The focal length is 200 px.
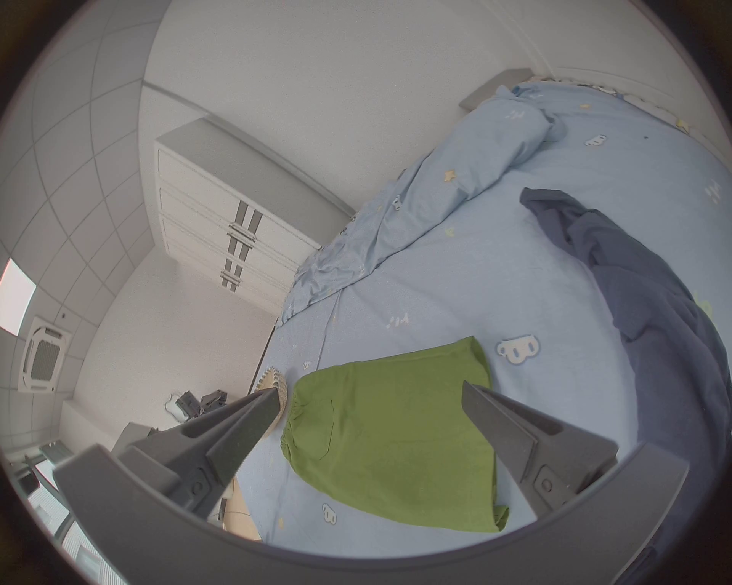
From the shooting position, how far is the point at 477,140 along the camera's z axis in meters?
0.356

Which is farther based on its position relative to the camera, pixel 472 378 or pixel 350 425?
pixel 350 425

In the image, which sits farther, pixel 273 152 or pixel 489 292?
pixel 273 152

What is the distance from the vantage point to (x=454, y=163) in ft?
1.299

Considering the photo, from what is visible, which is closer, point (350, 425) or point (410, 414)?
point (410, 414)

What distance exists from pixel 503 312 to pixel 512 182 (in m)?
0.285

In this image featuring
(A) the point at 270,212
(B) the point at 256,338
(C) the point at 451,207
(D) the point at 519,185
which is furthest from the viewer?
(B) the point at 256,338

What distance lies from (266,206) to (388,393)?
52.72 inches

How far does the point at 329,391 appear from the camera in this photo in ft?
1.279

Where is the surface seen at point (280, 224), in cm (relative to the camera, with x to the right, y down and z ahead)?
(-57.7, -46.9, 125.0)

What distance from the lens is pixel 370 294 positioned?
53.5 centimetres

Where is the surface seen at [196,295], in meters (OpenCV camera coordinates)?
(-2.395, 0.038, 2.280)

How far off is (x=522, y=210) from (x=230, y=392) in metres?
3.738

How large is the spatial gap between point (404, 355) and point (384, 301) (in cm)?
19.2

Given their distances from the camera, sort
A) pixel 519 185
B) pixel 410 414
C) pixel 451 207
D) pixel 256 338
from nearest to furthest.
1. pixel 410 414
2. pixel 519 185
3. pixel 451 207
4. pixel 256 338

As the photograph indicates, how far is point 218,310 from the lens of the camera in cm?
247.4

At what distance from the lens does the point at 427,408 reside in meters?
0.234

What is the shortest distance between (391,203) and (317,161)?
1.142m

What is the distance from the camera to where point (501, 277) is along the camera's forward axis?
0.837 ft

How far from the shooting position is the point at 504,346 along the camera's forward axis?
208mm

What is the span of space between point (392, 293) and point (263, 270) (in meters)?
1.641

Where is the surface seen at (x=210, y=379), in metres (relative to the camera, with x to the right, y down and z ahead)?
(-2.432, 1.355, 2.463)

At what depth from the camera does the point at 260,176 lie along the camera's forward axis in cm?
121.3
